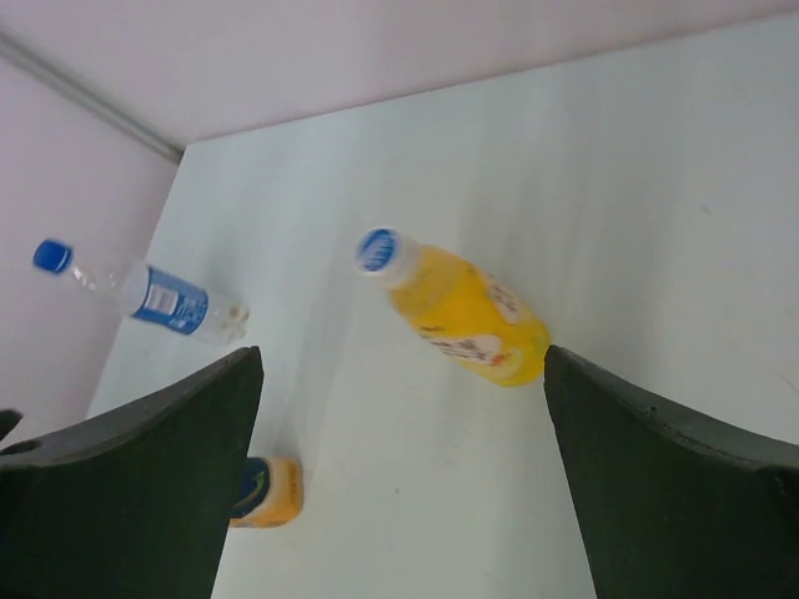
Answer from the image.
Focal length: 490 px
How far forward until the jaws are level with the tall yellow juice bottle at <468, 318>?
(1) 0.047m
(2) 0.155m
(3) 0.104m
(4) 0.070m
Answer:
(3) 0.104m
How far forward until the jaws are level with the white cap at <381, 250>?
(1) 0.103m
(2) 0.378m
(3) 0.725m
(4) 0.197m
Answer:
(1) 0.103m
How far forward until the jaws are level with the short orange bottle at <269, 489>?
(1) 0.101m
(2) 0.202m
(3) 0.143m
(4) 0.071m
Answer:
(4) 0.071m
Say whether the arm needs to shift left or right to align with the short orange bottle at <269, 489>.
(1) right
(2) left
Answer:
(2) left
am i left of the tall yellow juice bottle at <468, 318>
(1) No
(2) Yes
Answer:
(2) Yes
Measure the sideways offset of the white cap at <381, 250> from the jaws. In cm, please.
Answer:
1.1cm left.
